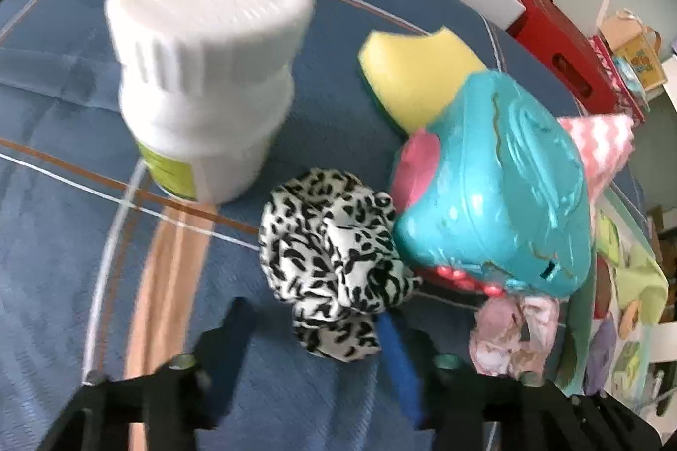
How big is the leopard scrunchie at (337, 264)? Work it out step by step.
Actual size ≈ 8.5 cm
Edges: (304, 173), (371, 355)
Apparent size = sqrt((371 - 304)^2 + (355 - 173)^2) = 194 px
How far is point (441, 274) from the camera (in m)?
0.111
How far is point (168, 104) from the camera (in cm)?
6.4
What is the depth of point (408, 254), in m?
0.117
